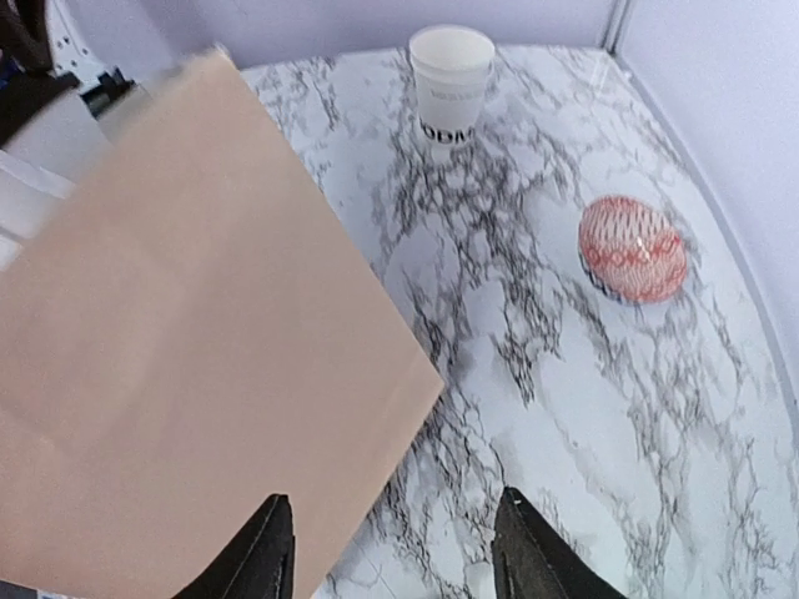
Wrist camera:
Compute the x-y correction (tool frame, no approach) needed to point the gripper at the lidless white cup at (451,55). (in centimeters) -> right 6.4 centimetres / up 13.8 centimetres
Advance the TCP 94 centimetres along its approach direction: would it remain short of the lidless white cup at (451,55)? Answer yes or no. -> no
